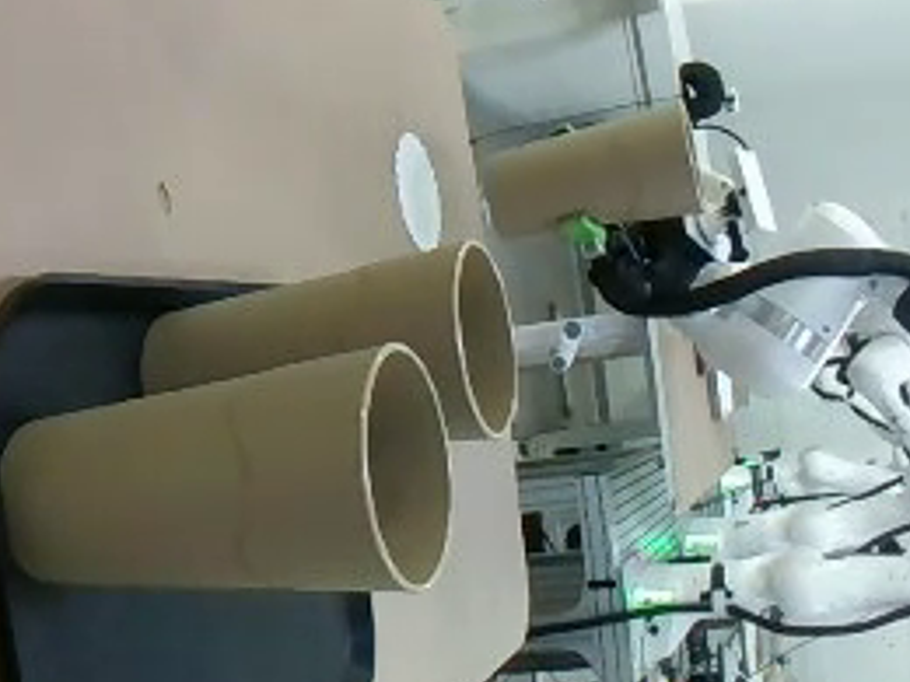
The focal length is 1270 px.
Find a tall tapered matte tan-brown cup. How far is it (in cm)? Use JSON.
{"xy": [299, 477], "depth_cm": 41.0}
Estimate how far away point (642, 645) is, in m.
2.514
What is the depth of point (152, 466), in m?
0.440
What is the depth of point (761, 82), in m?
4.818
